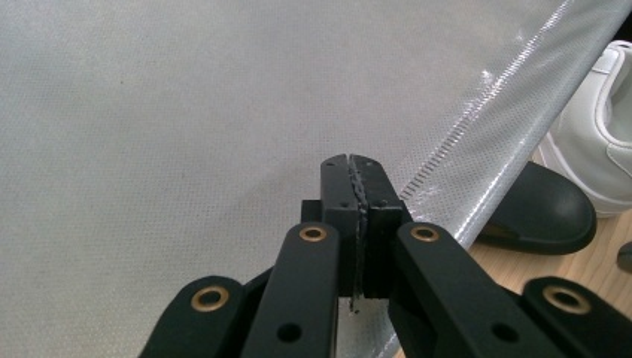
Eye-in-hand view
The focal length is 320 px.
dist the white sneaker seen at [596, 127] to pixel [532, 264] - 13.1 centimetres.
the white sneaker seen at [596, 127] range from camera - 27.2 centimetres.
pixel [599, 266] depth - 30.1 centimetres.
